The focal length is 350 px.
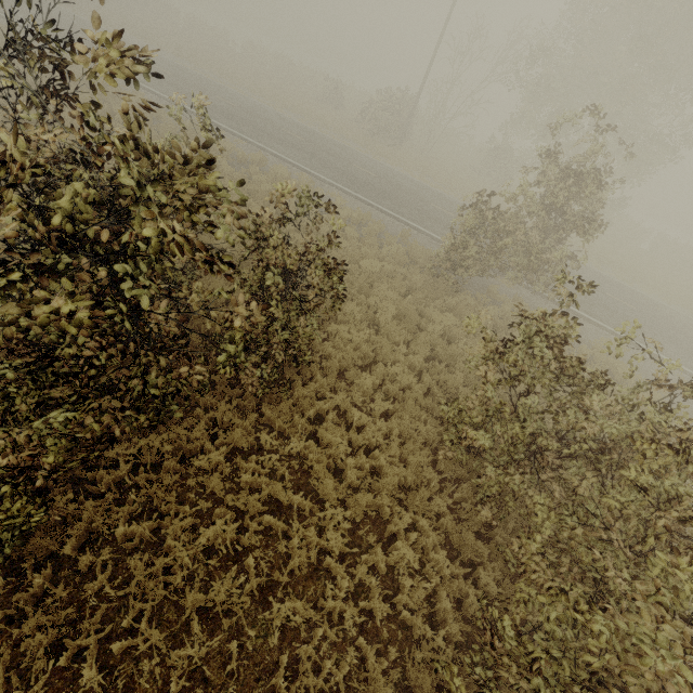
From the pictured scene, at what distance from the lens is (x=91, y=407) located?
424 centimetres

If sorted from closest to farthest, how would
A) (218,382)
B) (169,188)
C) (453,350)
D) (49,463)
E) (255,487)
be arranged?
(169,188), (49,463), (255,487), (218,382), (453,350)

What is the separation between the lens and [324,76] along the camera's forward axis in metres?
33.4

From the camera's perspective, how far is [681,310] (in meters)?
20.0

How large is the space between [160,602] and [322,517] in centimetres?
241

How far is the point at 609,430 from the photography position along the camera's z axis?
4.74 meters

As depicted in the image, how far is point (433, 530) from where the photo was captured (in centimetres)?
643

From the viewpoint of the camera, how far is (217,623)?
4.66 m

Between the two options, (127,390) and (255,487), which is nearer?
(127,390)

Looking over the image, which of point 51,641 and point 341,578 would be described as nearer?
point 51,641

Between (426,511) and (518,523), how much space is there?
2092 mm

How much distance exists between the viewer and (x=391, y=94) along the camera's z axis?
27094mm

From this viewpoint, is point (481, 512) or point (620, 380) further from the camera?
point (620, 380)

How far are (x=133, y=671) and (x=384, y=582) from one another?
3.49m

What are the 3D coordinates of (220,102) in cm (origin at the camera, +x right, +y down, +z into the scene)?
(-756, -1463, 2077)

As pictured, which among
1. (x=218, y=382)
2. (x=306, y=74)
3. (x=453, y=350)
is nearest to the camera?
(x=218, y=382)

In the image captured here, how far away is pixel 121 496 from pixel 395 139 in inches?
1227

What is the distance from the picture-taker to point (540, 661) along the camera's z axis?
3.30 metres

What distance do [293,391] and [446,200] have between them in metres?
17.7

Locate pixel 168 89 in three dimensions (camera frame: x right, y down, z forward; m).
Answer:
(-10.12, -14.61, 19.69)

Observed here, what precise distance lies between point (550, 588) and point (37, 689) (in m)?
5.57

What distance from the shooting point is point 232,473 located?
6.11 meters
